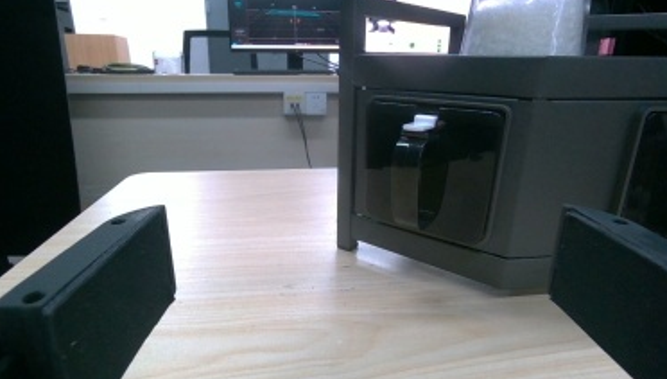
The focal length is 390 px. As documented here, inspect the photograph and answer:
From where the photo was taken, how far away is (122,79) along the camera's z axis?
139.9 cm

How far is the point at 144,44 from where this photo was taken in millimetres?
3555

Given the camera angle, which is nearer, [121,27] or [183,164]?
[183,164]

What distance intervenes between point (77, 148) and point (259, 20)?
920 mm

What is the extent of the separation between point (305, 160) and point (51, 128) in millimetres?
885

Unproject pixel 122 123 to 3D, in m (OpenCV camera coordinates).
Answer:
(-0.807, -0.254, 1.465)

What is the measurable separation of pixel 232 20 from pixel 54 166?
0.968m

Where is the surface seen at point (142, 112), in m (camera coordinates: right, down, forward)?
(-0.731, -0.295, 1.467)

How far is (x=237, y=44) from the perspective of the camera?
5.713ft

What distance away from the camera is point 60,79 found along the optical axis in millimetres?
1129

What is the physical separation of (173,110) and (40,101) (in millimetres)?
447

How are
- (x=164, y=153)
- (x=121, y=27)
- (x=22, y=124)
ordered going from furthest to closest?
(x=121, y=27) > (x=164, y=153) > (x=22, y=124)

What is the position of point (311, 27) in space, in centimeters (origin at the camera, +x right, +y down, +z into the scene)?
(-10.3, -73.4, 177.6)

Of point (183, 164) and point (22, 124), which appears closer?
point (22, 124)

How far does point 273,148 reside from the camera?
159.7 centimetres

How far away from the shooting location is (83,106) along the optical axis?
4.663 feet

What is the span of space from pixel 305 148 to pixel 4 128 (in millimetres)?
986

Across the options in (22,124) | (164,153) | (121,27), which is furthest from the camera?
(121,27)

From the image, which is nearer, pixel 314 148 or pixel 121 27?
pixel 314 148

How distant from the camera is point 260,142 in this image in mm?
1582

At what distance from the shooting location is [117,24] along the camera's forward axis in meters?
3.499

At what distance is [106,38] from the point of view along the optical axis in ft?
10.861

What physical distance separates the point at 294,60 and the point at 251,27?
246mm
